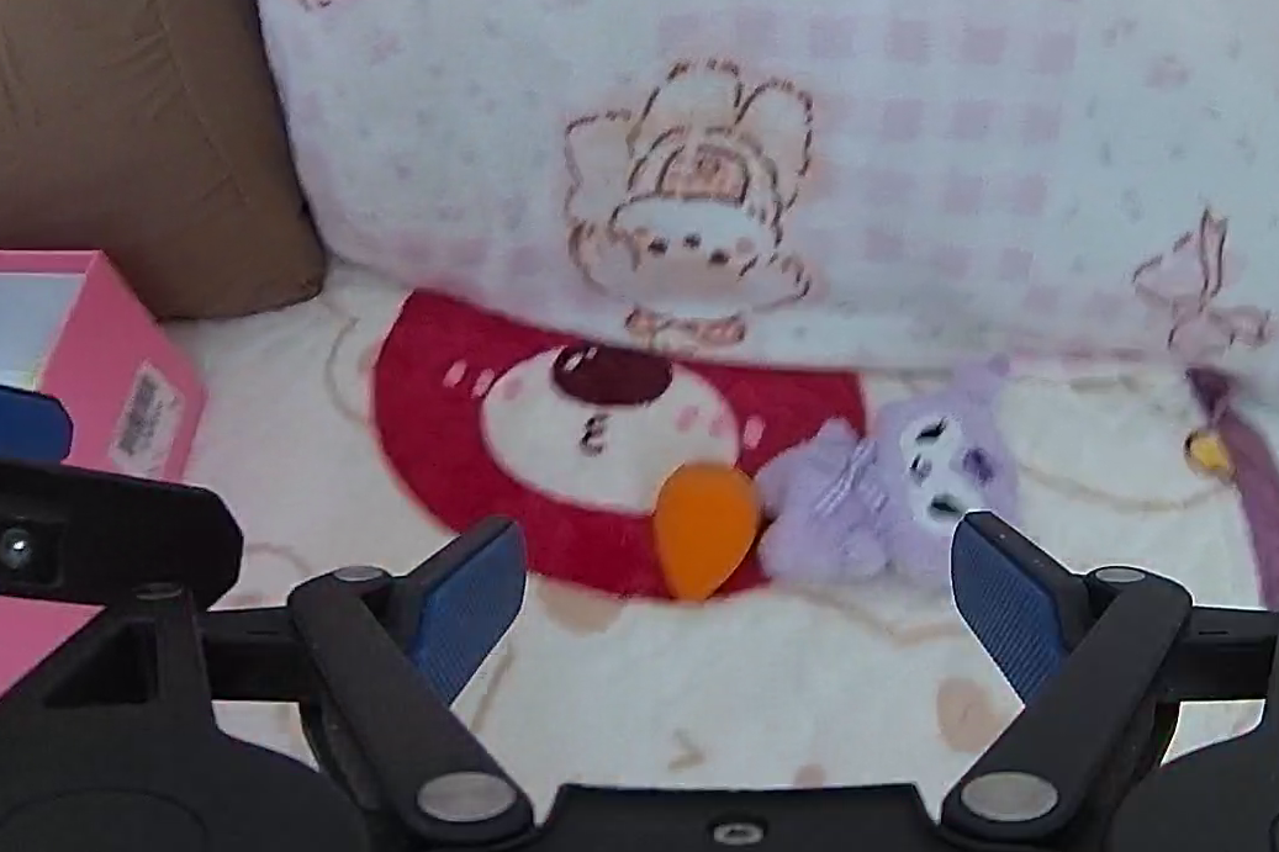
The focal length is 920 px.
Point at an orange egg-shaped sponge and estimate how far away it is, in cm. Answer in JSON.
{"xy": [701, 524], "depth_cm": 33.6}
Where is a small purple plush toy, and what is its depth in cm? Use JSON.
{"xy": [891, 483], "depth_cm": 33.3}
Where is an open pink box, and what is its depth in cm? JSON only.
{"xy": [127, 385], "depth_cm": 33.4}
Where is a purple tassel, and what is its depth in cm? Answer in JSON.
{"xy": [1268, 495], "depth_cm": 35.0}
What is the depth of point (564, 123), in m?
0.333
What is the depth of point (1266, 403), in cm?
38.6
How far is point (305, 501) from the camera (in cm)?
36.9
